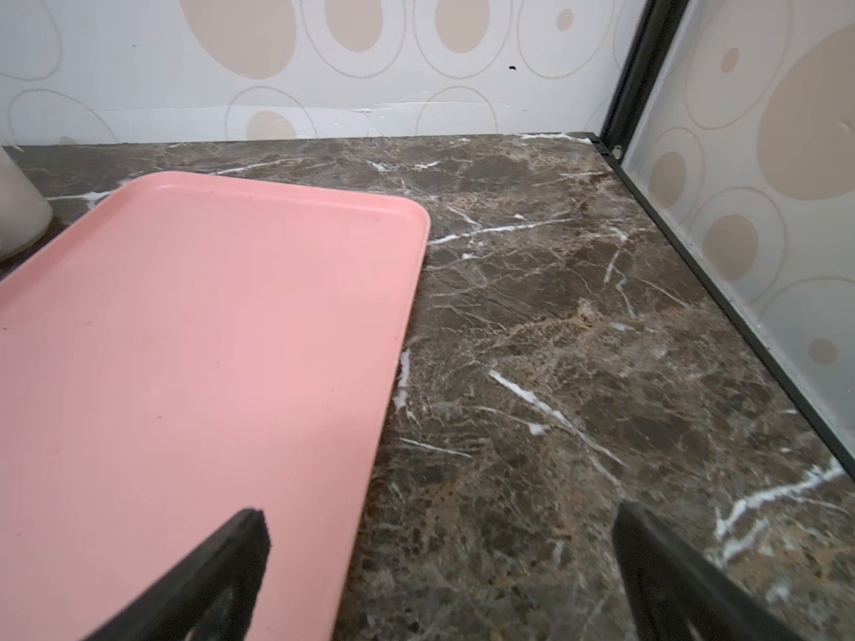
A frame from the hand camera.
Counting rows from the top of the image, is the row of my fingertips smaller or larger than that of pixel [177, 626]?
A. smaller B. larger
A
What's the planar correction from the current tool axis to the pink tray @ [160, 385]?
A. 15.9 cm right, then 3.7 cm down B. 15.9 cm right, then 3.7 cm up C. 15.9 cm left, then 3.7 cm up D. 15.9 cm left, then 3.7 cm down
D
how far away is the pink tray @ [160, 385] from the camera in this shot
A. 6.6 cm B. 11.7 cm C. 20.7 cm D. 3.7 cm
C
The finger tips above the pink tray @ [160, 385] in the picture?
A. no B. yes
A
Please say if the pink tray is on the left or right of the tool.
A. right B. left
B
